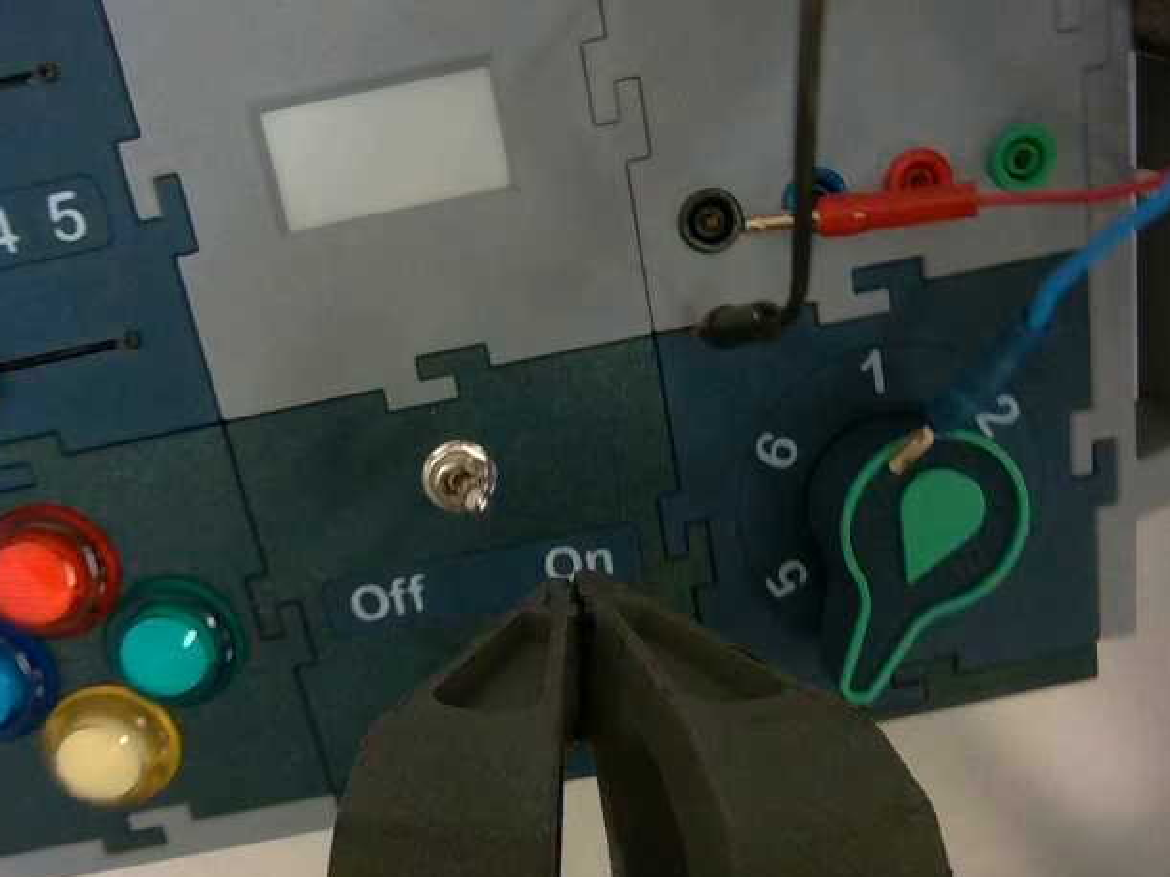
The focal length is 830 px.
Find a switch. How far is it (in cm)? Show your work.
Position in the image: (460, 479)
Opposite edges: (422, 477), (496, 477)
Span in the image = 496 − 422 = 74 px
True span ≈ 1.7 cm
Depth = focal length × true span ÷ span in the image = 830 × 1.7 ÷ 74 = 19.1 cm
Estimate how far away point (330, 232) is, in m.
0.18
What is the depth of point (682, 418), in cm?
19.4
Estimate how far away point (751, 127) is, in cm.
17.8
